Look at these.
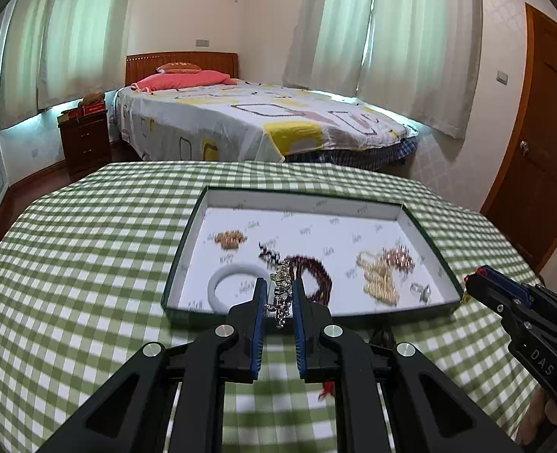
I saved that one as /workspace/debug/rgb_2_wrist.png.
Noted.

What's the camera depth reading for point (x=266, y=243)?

294mm

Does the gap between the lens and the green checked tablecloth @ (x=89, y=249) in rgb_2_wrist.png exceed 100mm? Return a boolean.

True

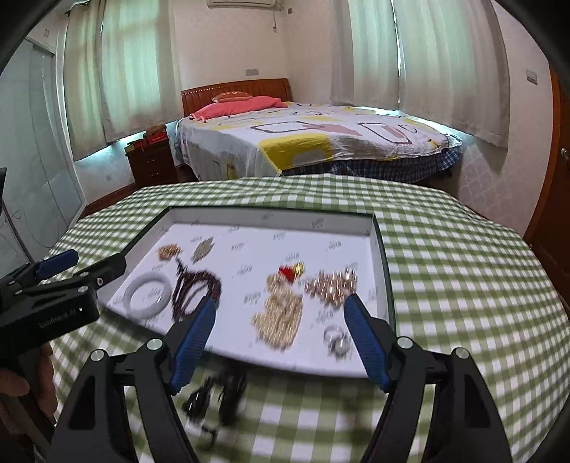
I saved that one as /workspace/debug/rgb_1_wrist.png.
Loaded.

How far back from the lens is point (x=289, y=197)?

359mm

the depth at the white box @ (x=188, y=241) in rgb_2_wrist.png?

255mm

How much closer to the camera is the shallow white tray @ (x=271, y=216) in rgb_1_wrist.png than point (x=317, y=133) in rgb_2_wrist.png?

336mm

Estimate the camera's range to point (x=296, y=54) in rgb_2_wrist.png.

1716mm

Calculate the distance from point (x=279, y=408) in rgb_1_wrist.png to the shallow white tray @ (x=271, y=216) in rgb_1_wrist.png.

237mm

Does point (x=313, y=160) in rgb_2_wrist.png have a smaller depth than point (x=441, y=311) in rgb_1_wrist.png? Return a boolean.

False

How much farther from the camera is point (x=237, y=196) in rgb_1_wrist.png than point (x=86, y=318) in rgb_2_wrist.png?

232mm

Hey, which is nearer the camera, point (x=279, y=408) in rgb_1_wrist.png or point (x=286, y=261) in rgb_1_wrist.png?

Point (x=279, y=408) in rgb_1_wrist.png

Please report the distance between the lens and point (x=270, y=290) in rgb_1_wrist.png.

224mm

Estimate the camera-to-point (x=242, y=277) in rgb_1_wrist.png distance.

243mm

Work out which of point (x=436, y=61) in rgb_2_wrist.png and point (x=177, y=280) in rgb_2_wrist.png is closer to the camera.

Point (x=177, y=280) in rgb_2_wrist.png

